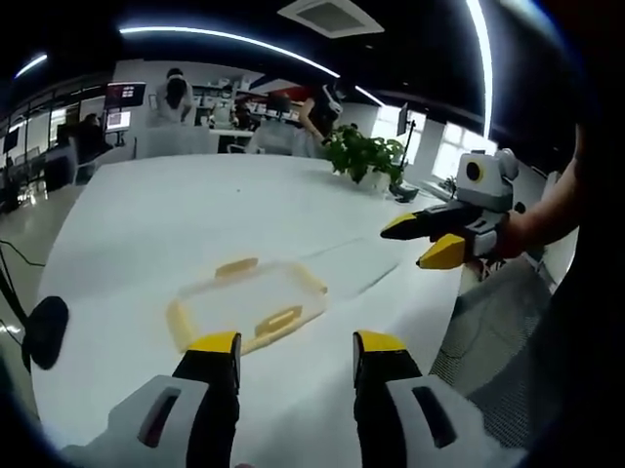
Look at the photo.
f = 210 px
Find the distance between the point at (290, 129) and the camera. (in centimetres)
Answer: 291.9 centimetres
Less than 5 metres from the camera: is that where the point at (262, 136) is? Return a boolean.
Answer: True
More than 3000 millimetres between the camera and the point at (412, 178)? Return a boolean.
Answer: True
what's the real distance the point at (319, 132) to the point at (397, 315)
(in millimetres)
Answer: 1553 millimetres
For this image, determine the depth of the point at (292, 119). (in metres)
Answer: 4.674 metres
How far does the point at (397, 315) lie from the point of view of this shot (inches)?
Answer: 10.8 inches
